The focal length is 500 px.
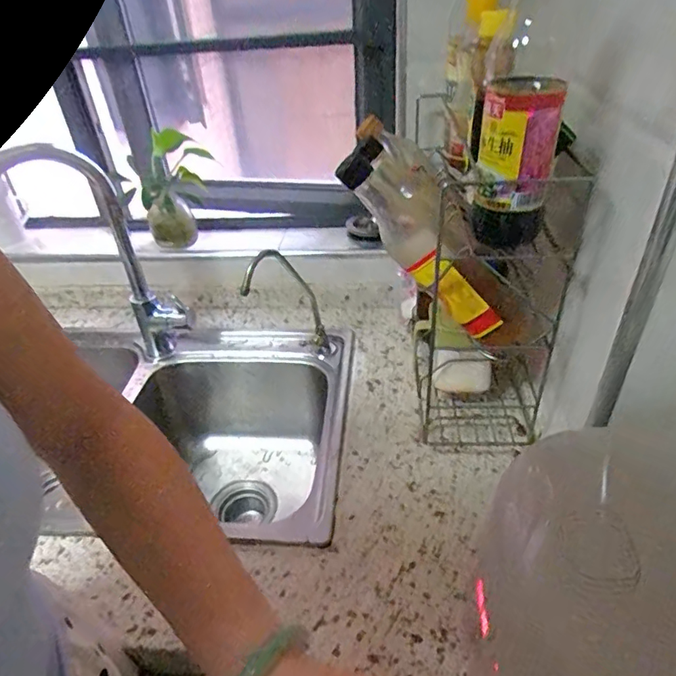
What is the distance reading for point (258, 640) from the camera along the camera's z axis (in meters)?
0.315

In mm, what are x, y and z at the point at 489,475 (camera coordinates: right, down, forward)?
(184, 168, 609)

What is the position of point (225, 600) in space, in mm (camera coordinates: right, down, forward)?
(-72, 169, 321)

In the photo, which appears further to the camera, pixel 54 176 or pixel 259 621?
pixel 54 176

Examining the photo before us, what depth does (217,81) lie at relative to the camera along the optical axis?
7.503 ft

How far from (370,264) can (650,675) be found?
643mm

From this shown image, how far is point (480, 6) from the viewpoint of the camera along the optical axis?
0.505m

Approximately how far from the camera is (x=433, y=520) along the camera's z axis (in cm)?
56.3

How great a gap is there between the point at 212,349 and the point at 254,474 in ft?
0.772

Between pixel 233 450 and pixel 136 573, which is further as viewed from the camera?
pixel 233 450

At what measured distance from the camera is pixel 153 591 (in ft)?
1.093

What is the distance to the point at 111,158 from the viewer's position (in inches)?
35.00

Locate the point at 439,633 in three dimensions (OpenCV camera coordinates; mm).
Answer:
(95, 276, 468)

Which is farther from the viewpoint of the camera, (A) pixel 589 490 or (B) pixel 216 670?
(A) pixel 589 490

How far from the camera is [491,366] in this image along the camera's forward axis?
24.38 inches

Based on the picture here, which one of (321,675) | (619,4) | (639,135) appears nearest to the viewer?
(321,675)

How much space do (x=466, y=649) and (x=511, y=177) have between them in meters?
0.416

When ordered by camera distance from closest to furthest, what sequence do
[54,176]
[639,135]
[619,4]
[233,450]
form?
[619,4], [639,135], [233,450], [54,176]

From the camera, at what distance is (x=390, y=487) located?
0.601 metres

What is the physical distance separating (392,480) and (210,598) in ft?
1.069

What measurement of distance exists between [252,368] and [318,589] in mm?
409

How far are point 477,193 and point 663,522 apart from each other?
29.2 centimetres

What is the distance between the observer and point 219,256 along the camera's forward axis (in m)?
0.921
